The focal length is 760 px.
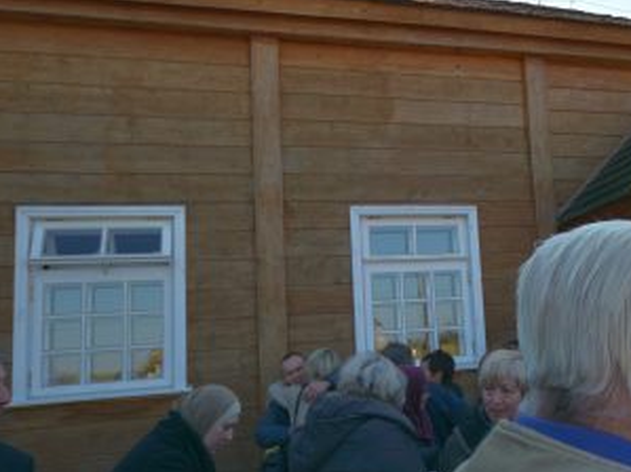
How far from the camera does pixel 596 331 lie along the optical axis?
3.73 feet

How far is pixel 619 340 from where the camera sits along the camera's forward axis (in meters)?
1.12

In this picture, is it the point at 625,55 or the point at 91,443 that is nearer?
the point at 91,443

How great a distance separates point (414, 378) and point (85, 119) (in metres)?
4.11

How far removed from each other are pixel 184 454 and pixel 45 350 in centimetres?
415

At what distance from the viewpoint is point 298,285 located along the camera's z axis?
794cm

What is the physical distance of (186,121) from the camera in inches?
321

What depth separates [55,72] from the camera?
8.14 m

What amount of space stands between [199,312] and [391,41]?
11.5ft

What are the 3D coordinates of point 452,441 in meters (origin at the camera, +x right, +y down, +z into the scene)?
(0.75, 1.12, 4.11)

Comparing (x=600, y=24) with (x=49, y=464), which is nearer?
(x=49, y=464)

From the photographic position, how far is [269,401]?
296 inches

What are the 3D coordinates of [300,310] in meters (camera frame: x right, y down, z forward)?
(-0.09, 0.74, 7.90)

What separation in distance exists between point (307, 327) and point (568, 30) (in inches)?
181

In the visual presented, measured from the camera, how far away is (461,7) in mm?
8551

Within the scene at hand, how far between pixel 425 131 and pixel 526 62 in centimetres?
155

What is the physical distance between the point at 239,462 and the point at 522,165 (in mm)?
4302

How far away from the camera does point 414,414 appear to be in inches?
240

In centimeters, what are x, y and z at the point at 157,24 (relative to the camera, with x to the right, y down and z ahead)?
(-145, -210, 819)

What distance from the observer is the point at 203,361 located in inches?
301
